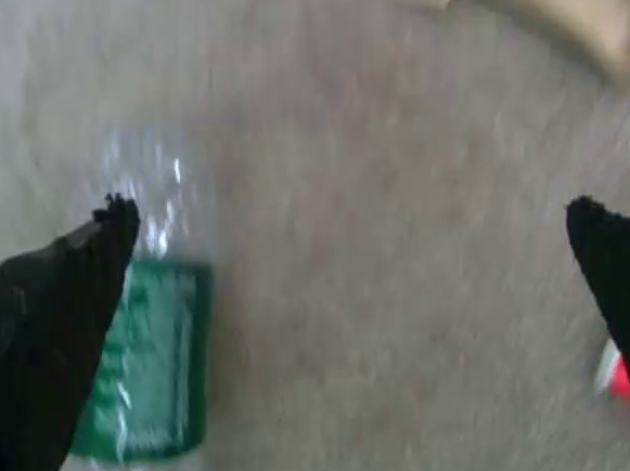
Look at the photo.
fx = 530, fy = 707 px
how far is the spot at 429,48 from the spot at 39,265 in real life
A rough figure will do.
~0.23 m

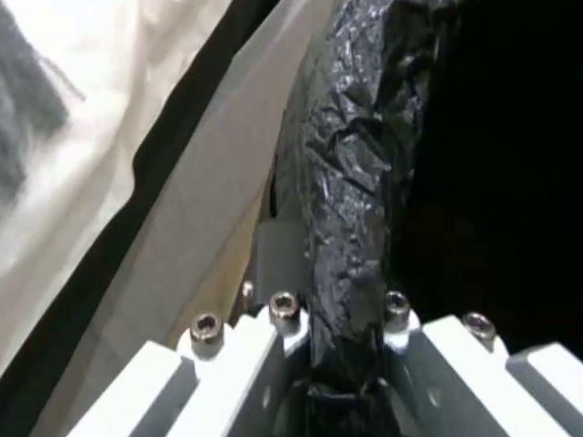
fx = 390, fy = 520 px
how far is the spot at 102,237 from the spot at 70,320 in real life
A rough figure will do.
~0.07 m

